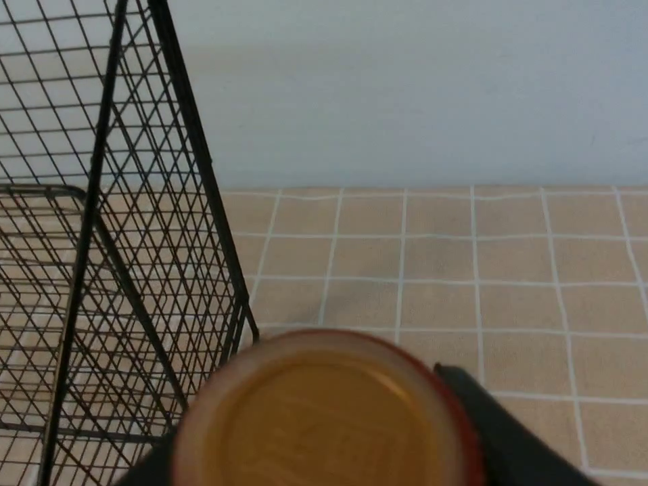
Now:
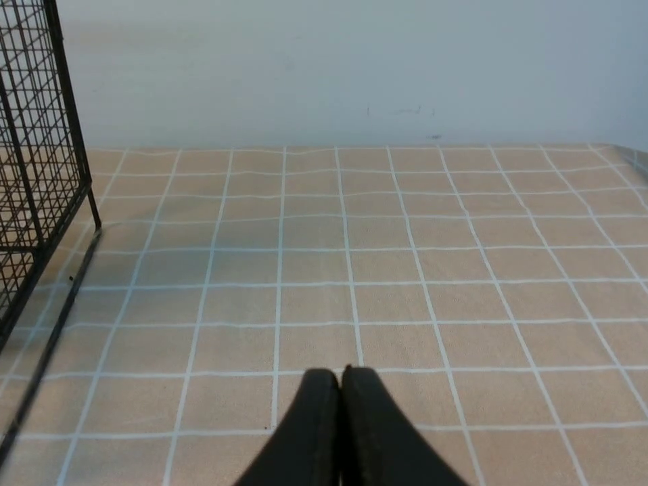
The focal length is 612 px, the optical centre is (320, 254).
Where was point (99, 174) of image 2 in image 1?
[250, 239]
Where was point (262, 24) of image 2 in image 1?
[456, 44]
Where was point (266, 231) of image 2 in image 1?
[462, 353]
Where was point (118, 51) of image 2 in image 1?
[267, 83]
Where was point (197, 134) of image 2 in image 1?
[361, 171]
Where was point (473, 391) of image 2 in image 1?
out of view
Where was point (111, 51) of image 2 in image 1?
[259, 84]
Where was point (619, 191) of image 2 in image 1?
out of view
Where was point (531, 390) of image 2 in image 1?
out of view
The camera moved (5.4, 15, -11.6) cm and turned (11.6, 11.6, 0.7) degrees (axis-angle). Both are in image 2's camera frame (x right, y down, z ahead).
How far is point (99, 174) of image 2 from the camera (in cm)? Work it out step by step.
Same point in image 1: (250, 239)
Lens distortion: small
Corrected for the turn = (250, 239) rotated by (-11.6, -11.6, -0.7) degrees = (118, 368)
Parallax in y = 368 - 174 = 194 px
Pixels from centre = 368 - 254 = 114 px
Depth = (focal length * move down - pixels from centre * move ahead) / parallax = (612 * 15 - 114 * (-11.6)) / 194 = (9180 - (-1322.4)) / 194 = 10502.4 / 194 = 54.1 cm
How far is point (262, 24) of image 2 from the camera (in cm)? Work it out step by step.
Same point in image 1: (456, 44)
Lens distortion: small
Corrected for the turn = (456, 44) rotated by (-11.6, -11.6, -0.7) degrees = (325, 178)
Parallax in y = 178 - 24 = 154 px
Pixels from centre = 178 - 254 = -76 px
Depth = (focal length * move down - pixels from centre * move ahead) / parallax = (612 * 15 - (-76) * (-11.6)) / 154 = (9180 - 881.6) / 154 = 8298.4 / 154 = 53.9 cm
